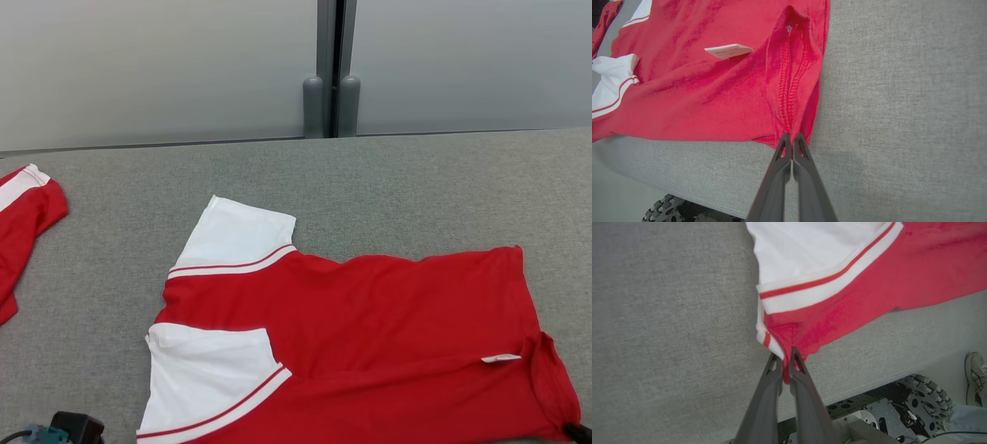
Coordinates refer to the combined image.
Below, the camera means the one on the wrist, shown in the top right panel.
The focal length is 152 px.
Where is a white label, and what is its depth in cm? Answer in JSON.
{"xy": [727, 51], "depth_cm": 15.1}
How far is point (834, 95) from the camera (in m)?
0.125
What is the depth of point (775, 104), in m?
0.132
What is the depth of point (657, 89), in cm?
18.8
